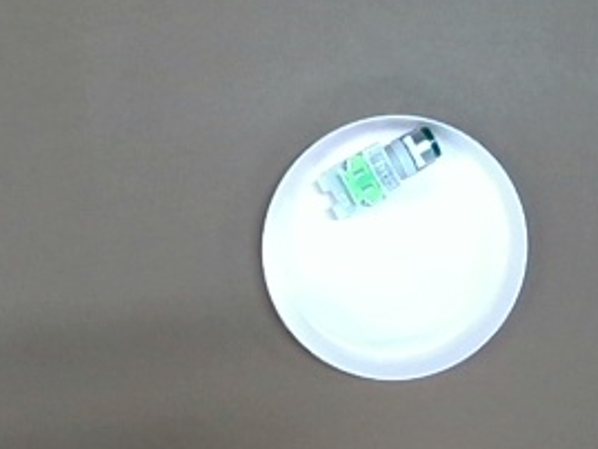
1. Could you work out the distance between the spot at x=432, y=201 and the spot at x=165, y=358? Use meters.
0.224
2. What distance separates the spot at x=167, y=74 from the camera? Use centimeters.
61.4
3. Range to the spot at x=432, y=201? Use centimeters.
61.7
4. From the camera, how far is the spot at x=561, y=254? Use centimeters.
62.6
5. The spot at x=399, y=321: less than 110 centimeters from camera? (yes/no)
yes
